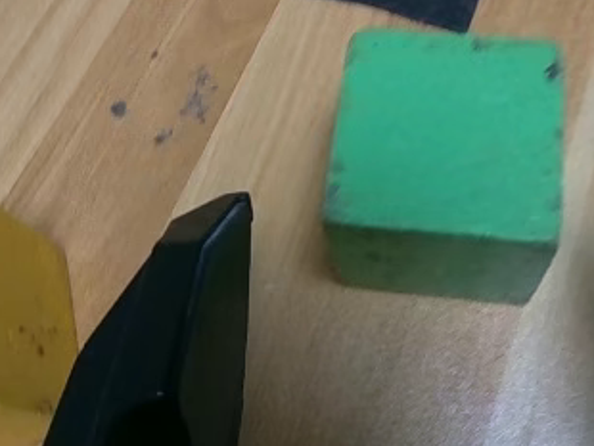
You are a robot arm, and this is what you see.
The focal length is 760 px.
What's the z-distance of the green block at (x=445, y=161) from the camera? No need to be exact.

Looking through the camera, the green block at (x=445, y=161) is about 13 cm away.

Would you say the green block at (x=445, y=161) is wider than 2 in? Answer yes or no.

no

